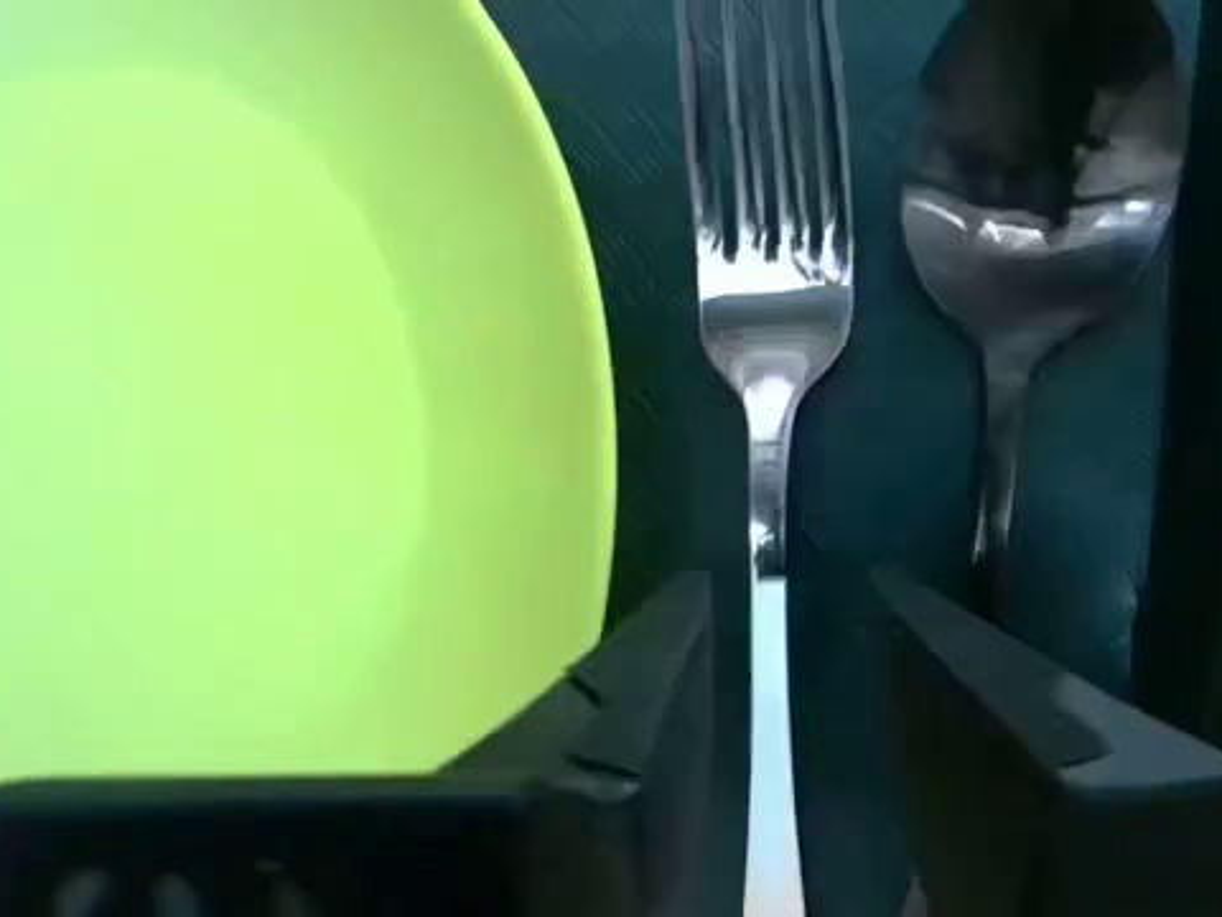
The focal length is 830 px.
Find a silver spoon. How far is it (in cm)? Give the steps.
Location: (1027, 271)
Endpoints: (901, 223), (1093, 324)
Size in pixels = √((1093 − 901)² + (324 − 223)²) = 217 px
True size ≈ 3.2 cm
Depth = focal length × true size / size in pixels = 830 × 3.2 / 217 = 12.2 cm
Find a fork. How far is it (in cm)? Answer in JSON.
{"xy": [762, 72], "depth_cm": 13.4}
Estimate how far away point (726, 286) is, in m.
0.129
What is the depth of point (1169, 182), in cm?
11.9
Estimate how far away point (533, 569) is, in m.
0.124
